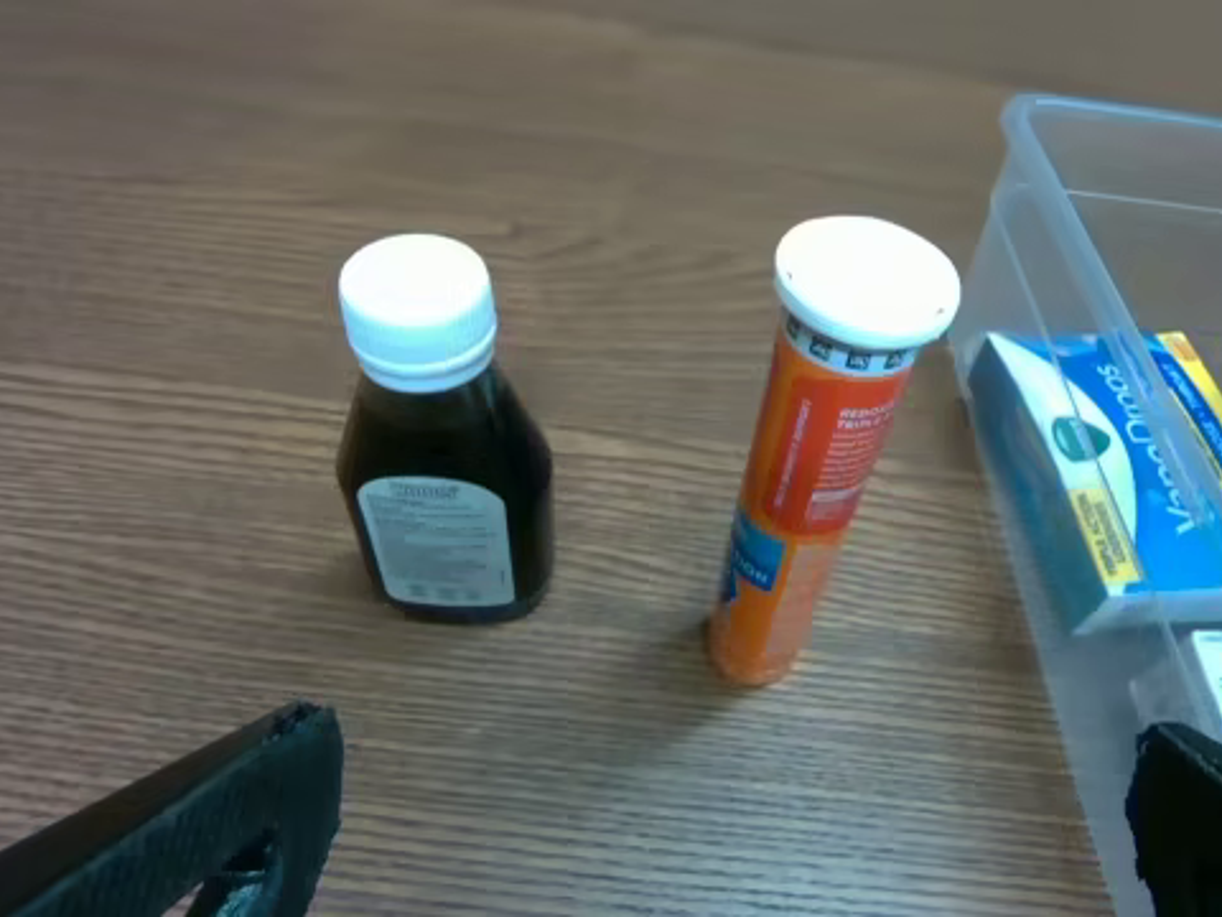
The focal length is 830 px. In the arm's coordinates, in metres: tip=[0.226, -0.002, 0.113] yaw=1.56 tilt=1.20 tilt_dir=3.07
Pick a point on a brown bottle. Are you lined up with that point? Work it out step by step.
Brown bottle: at (444, 454)
Where the gripper would land, going straight down: below the picture
Offset right in the picture ~ -0.057 m
Offset up in the picture ~ 0.087 m
Picture right, in the arm's axes = (cos(yaw), sin(yaw)) = (cos(1.56), sin(1.56)) = (0.011, 1.000)
Picture up, in the arm's axes = (-sin(yaw), cos(yaw)) = (-1.000, 0.011)
Move = offset right * picture right + offset up * picture up = -0.057 * (0.011, 1.000) + 0.087 * (-1.000, 0.011) = (-0.088, -0.056) m
Goal = tip + move = (0.226, -0.002) + (-0.088, -0.056) = (0.138, -0.058) m
Distance to move = sqrt((-0.088)**2 + (-0.056)**2) = 0.104 m
Lined up (within 0.02 m)? 0.104 >= 0.02, so no
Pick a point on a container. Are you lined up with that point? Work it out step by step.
Container: at (869, 284)
Where the gripper would land, going straight down: below the picture
Offset right in the picture ~ 0.023 m
Offset up in the picture ~ 0.081 m
Picture right, in the arm's axes = (cos(yaw), sin(yaw)) = (cos(1.56), sin(1.56)) = (0.011, 1.000)
Picture up, in the arm's axes = (-sin(yaw), cos(yaw)) = (-1.000, 0.011)
Move = offset right * picture right + offset up * picture up = 0.023 * (0.011, 1.000) + 0.081 * (-1.000, 0.011) = (-0.081, 0.024) m
Goal = tip + move = (0.226, -0.002) + (-0.081, 0.024) = (0.145, 0.022) m
Distance to move = sqrt((-0.081)**2 + 0.024**2) = 0.084 m
Lined up (within 0.02 m)? 0.084 >= 0.02, so no
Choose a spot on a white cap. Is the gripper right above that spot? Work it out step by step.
White cap: at (416, 289)
Where the gripper would land, going straight down: below the picture
Offset right in the picture ~ -0.061 m
Offset up in the picture ~ 0.097 m
Picture right, in the arm's axes = (cos(yaw), sin(yaw)) = (cos(1.56), sin(1.56)) = (0.011, 1.000)
Picture up, in the arm's axes = (-sin(yaw), cos(yaw)) = (-1.000, 0.011)
Move = offset right * picture right + offset up * picture up = -0.061 * (0.011, 1.000) + 0.097 * (-1.000, 0.011) = (-0.098, -0.060) m
Goal = tip + move = (0.226, -0.002) + (-0.098, -0.060) = (0.128, -0.062) m
Distance to move = sqrt((-0.098)**2 + (-0.060)**2) = 0.115 m
Lined up (within 0.02 m)? 0.115 >= 0.02, so no
